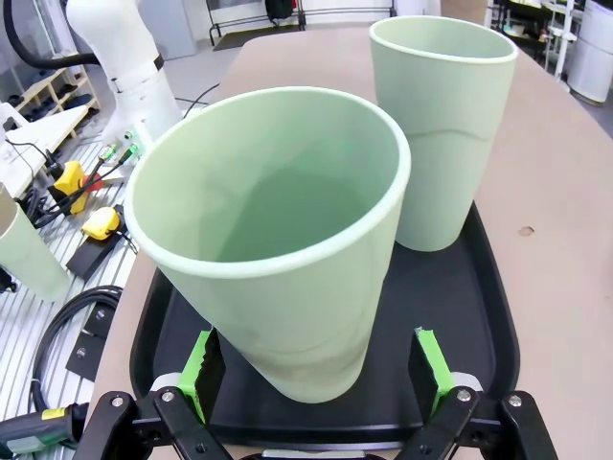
The surface at <242, 172> is it farther from camera than the surface at <289, 326>? Answer in JSON.
Answer:
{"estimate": true}
i need the depth for the surface at <197, 423>
[inches] Answer in JSON.
Answer:
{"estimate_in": 3.2}
Work out whether the surface at <221, 94> or the surface at <472, 225> is the more distant one. Answer in JSON.
Answer:
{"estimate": "surface at <221, 94>"}
Depth estimate for the surface at <556, 226>, please. [inches] Answer in JSON.
Answer:
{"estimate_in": 10.2}
From this vantage point, how far off is the surface at <393, 76>? [inches] Answer in JSON.
Answer:
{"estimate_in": 6.4}
Not the pixel distance, the real one: how far is the surface at <472, 225> from the surface at <289, 326>? [inches] Answer in JSON.
Answer:
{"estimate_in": 8.5}
What's the straight distance from the surface at <393, 76> over to the surface at <556, 226>? [inches] Answer in JSON.
Answer:
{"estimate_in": 8.7}
how far the surface at <221, 94> from the surface at <197, 423>
[inches] Answer in JSON.
Answer:
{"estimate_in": 19.8}
